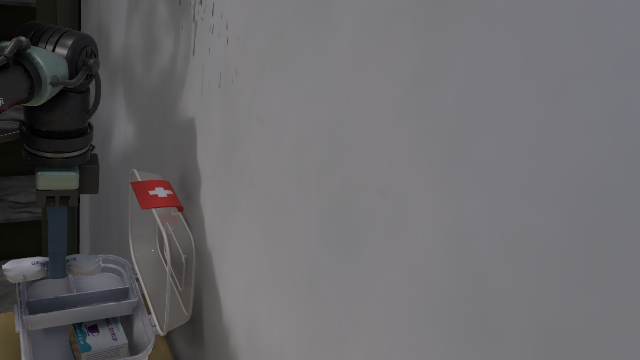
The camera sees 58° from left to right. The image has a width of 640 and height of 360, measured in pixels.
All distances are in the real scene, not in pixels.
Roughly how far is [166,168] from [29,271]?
8.92 inches

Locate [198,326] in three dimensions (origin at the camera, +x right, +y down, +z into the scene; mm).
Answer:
(-148, 179, 710)

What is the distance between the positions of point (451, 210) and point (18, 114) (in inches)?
85.99

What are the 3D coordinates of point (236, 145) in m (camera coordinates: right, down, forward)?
(-0.081, -0.034, 0.564)

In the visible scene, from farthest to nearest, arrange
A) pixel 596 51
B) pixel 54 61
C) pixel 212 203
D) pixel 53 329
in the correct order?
pixel 53 329 > pixel 212 203 > pixel 54 61 > pixel 596 51

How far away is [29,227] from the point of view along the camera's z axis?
1877 millimetres

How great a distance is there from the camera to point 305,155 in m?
0.44

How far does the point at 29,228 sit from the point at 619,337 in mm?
1965

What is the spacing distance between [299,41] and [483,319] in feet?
0.82

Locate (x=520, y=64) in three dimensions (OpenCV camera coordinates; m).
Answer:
(0.088, -0.051, 0.256)

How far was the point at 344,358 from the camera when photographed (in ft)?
1.33

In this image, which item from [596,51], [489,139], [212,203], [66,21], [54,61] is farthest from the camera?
[66,21]

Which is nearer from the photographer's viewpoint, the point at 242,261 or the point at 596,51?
the point at 596,51

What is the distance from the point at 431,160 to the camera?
0.31 m

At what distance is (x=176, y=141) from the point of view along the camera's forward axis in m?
0.75

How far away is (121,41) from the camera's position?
102.9 cm

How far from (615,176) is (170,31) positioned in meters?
0.64

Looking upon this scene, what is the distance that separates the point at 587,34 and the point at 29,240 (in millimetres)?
1991

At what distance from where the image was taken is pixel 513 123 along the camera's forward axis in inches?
10.29

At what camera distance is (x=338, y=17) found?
1.270 feet

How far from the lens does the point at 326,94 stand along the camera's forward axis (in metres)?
0.41

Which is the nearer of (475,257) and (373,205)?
(475,257)

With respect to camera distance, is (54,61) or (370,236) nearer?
(370,236)
